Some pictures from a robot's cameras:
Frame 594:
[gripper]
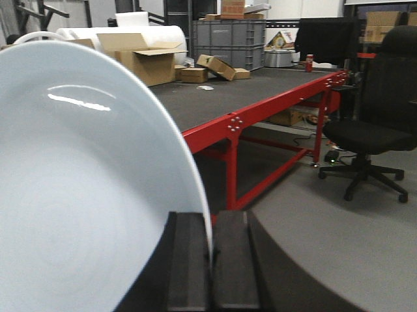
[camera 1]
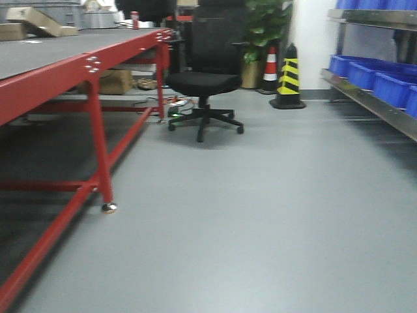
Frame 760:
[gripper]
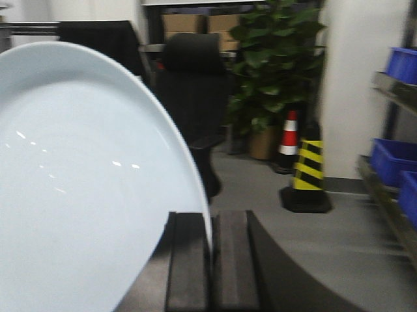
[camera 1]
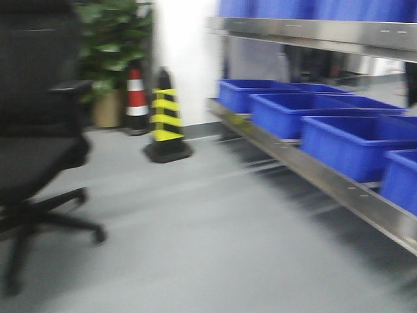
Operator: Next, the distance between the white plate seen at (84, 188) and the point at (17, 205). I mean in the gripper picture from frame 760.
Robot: Approx. 39 millimetres
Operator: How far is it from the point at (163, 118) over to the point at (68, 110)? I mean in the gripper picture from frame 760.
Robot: Approx. 52 millimetres
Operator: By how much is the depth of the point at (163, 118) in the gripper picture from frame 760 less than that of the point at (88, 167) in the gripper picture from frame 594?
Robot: 28 millimetres
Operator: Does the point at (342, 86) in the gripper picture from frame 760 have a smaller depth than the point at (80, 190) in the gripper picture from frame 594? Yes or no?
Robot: No
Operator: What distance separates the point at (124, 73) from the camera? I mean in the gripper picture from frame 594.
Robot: Approx. 135 millimetres
